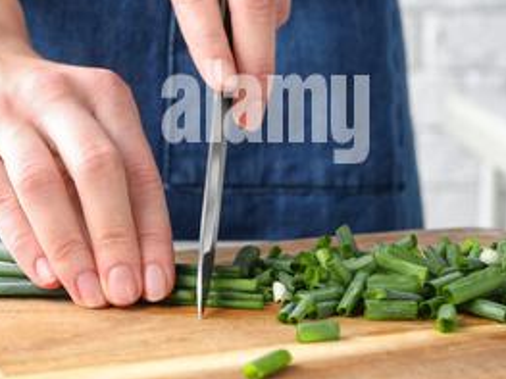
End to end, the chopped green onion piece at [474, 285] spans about 0.029 metres.
